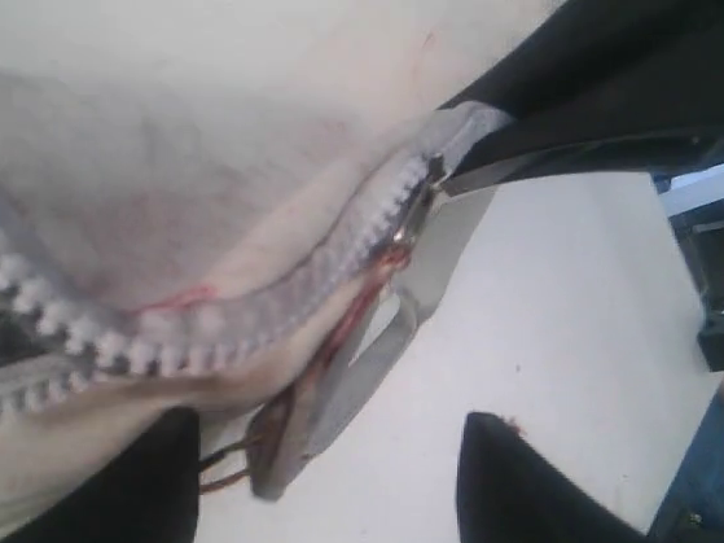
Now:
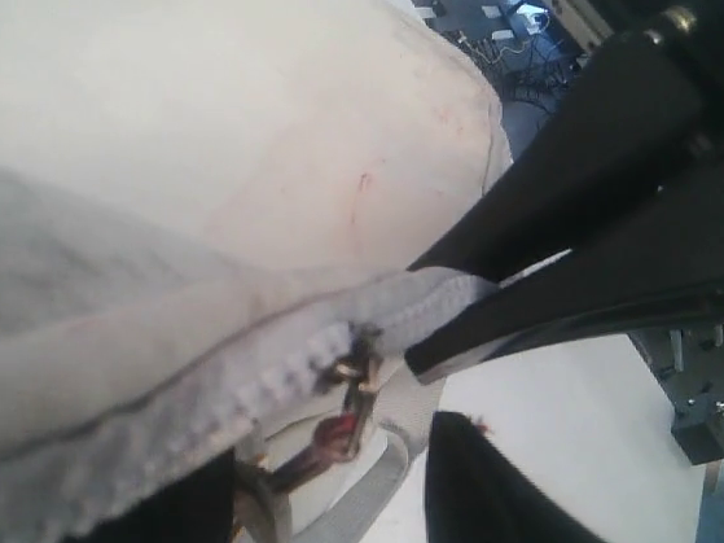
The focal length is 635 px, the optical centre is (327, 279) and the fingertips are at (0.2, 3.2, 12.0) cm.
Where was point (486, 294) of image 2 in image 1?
[506, 124]
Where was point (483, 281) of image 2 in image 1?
[505, 115]
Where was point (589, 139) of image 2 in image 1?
out of view
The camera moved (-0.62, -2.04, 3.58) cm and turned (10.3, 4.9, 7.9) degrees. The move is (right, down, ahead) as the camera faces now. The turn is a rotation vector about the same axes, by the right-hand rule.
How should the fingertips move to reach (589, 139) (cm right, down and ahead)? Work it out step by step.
Match in image 1: out of view, so can't triangulate
Estimated depth ≈ 13.7 cm
Right of the camera = (x - centre x) * depth / focal length = (589 - 327) * 13.7 / 635 = 5.7 cm
Down from the camera = (y - centre y) * depth / focal length = (139 - 279) * 13.7 / 635 = -3.0 cm
Offset = (right, down, depth) - fingertips = (5.7, -3.0, 13.7) - (0.2, 3.2, 12.0) = (5.5, -6.2, 1.7) cm
Between the fingers? no
